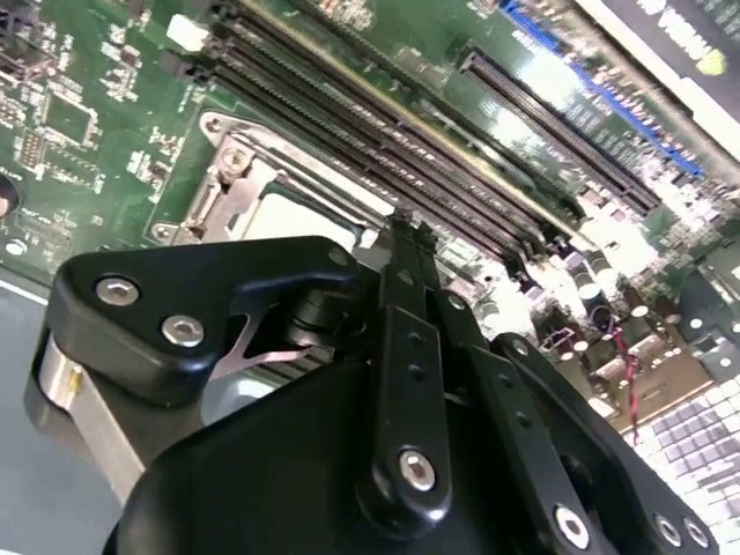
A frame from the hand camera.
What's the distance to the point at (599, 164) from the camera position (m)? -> 0.15 m
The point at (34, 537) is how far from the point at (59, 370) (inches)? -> 11 in
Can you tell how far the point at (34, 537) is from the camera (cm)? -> 28 cm
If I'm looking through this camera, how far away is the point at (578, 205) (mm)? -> 173 mm
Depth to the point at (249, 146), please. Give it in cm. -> 16 cm
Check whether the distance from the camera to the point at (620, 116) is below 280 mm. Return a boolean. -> true
